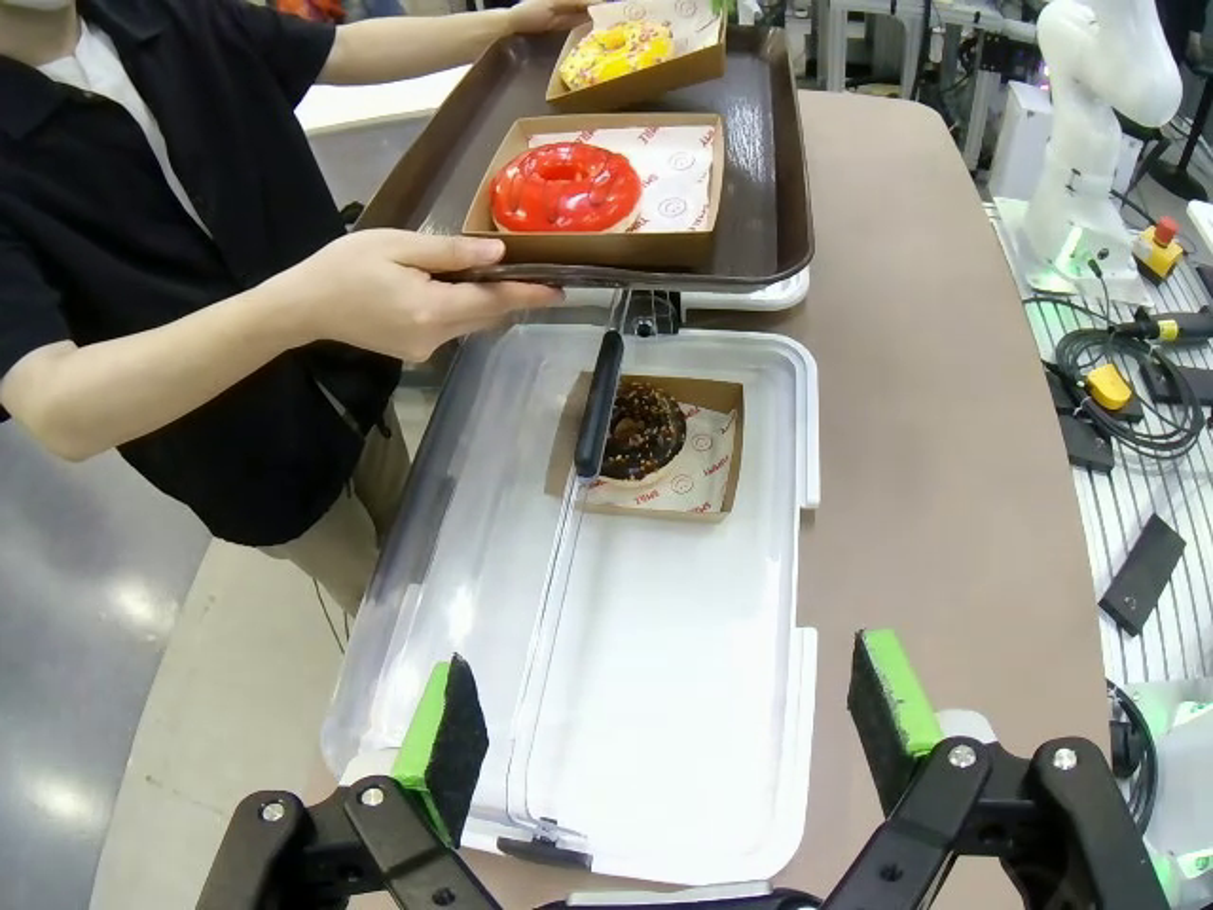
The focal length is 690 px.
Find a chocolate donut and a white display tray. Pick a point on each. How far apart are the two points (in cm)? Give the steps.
Chocolate donut: at (647, 436), depth ≈ 54.9 cm
White display tray: at (658, 738), depth ≈ 43.6 cm
Difference across the image ≈ 20.6 cm
Depth difference = 54.9 - 43.6 = 11.3 cm
Straight-line distance = sqrt(difference across the image^2 + depth difference^2) = sqrt(20.6^2 + 11.3^2) = 23.5 cm
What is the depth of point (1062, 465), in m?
0.52
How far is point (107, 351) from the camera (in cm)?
34.5
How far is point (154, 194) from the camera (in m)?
0.40
